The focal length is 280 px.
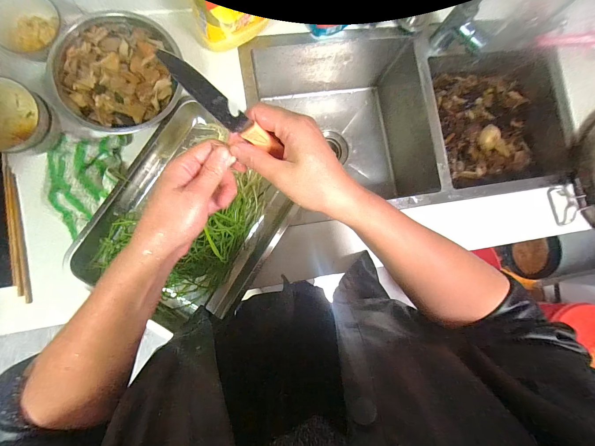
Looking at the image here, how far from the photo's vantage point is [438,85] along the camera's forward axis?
0.720 metres

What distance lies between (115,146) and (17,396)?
436 millimetres

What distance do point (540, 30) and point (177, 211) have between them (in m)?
0.875

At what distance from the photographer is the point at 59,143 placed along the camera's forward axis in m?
0.512

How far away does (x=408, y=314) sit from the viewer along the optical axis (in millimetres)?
317

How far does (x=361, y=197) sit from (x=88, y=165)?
20.02 inches

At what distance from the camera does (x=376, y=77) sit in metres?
0.780

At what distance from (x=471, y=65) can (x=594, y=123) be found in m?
0.310

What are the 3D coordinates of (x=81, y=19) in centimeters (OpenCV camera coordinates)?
(-38.7, -36.6, 51.0)

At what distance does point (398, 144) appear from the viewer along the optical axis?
0.754 m

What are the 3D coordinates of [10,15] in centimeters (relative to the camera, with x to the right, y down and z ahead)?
(-50.5, -36.6, 50.0)

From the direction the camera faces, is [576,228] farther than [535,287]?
No

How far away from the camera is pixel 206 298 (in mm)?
544

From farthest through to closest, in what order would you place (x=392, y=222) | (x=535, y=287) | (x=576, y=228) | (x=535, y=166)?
(x=535, y=287), (x=535, y=166), (x=576, y=228), (x=392, y=222)

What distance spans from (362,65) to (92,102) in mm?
605

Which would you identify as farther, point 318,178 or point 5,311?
point 5,311

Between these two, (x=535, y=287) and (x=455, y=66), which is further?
(x=535, y=287)

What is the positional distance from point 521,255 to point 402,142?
1.200 m

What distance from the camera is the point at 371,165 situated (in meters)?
0.803

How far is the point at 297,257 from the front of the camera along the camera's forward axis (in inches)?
22.76

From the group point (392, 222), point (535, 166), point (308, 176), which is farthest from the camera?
point (535, 166)

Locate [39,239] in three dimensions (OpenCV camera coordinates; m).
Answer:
(-0.498, 0.032, 0.548)

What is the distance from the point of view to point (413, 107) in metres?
0.675
